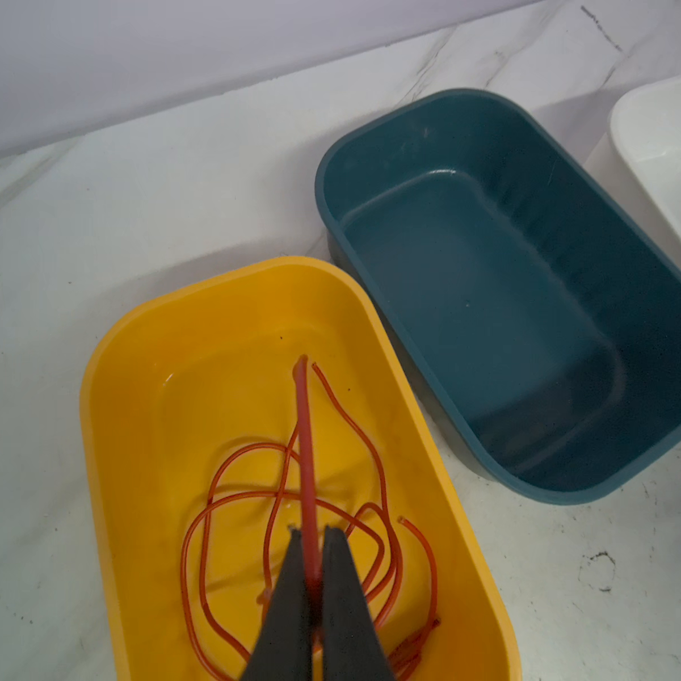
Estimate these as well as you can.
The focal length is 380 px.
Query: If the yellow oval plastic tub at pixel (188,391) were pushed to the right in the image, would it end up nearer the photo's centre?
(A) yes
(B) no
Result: A
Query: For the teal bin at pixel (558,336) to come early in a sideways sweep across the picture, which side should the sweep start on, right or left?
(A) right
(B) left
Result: A
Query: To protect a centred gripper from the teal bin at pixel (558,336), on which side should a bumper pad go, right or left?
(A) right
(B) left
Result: A
